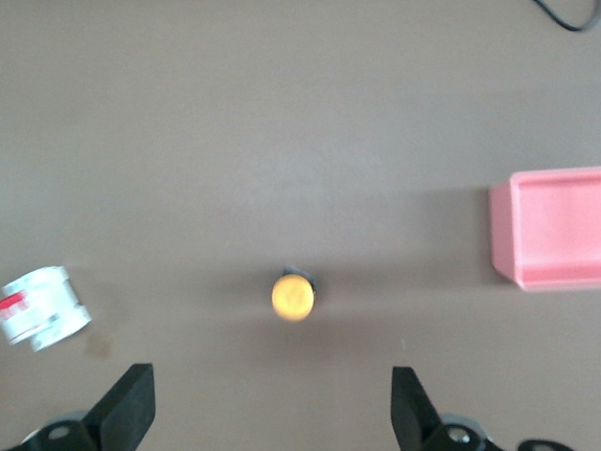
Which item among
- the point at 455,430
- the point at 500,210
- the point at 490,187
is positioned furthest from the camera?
the point at 490,187

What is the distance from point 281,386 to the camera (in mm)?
469

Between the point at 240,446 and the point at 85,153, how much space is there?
1.282 ft

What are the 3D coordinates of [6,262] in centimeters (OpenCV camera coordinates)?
(-35.2, 4.4, 48.2)

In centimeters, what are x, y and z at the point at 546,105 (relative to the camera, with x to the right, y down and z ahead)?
(27.5, -13.5, 44.8)

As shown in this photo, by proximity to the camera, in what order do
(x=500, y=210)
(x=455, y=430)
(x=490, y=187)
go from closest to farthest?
(x=455, y=430), (x=500, y=210), (x=490, y=187)

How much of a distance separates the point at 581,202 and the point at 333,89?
305mm

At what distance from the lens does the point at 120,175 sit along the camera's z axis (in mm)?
473

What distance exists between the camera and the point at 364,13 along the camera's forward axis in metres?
0.456

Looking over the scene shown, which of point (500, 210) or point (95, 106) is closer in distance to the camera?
point (500, 210)

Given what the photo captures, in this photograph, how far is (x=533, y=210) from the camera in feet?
1.473

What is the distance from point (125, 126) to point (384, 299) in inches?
14.18

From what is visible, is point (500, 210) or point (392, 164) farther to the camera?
point (392, 164)

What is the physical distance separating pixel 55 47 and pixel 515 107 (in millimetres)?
534

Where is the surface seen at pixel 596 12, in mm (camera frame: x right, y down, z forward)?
(327, -236, 443)

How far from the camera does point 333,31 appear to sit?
0.458 meters

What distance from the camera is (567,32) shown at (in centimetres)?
44.5

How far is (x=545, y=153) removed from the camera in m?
0.448

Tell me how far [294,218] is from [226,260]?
9.2 cm

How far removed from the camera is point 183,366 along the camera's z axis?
0.474m

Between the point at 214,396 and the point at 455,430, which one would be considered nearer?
the point at 455,430

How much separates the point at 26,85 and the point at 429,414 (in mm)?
556

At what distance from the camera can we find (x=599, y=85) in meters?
0.444
